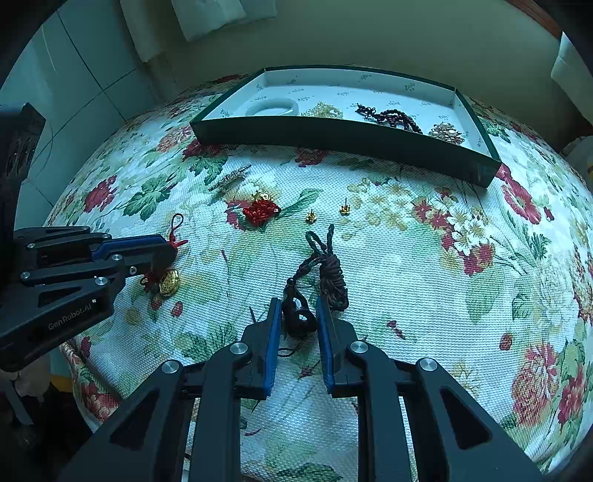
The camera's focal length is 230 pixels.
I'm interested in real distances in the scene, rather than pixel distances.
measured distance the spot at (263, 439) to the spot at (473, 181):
10.2 inches.
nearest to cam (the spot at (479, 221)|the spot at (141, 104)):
The spot at (479, 221).
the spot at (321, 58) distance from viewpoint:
16.5 inches.
